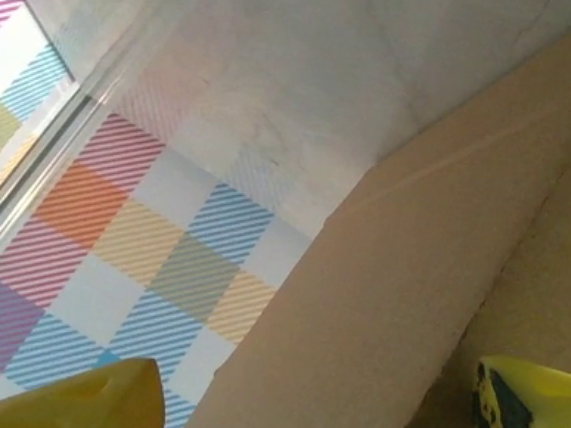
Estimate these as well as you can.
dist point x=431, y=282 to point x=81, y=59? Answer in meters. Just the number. 0.53
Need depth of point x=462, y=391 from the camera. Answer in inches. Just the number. 4
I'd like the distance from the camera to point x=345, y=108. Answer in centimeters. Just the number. 33
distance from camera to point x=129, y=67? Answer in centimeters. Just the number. 51
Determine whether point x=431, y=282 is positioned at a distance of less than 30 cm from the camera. yes
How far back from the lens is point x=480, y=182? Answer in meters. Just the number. 0.16
